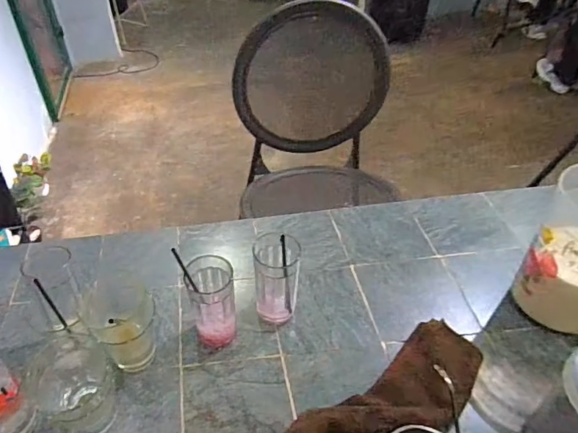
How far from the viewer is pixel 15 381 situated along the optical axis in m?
0.521

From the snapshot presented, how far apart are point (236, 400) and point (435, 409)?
0.251m

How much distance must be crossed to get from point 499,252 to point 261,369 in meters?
0.457

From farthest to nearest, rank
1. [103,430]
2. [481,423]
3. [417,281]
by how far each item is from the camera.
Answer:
[417,281], [481,423], [103,430]

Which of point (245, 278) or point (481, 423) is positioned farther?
point (245, 278)

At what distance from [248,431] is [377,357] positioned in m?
0.214

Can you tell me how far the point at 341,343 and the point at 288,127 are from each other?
75.9 centimetres

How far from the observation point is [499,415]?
0.641m

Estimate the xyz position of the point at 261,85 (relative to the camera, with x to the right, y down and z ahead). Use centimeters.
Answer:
(-8.3, -37.4, 124.5)

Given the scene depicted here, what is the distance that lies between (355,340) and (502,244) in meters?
0.332

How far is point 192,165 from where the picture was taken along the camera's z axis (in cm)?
271.7

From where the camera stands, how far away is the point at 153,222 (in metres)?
2.363

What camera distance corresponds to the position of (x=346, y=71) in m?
1.246

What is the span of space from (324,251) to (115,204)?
6.171 feet

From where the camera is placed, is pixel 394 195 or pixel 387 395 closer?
pixel 387 395

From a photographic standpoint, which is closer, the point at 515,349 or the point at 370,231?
the point at 515,349

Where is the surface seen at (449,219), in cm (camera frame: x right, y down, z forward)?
(28.9, 0.3, 90.3)

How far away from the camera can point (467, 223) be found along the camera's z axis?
897 mm

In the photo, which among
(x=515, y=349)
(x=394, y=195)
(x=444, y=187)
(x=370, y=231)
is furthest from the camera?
(x=444, y=187)

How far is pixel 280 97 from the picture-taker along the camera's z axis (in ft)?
4.157

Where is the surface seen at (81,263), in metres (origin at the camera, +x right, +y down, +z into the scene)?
(-0.390, 0.089, 0.774)

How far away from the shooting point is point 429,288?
781 millimetres

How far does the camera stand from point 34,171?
237.8 centimetres
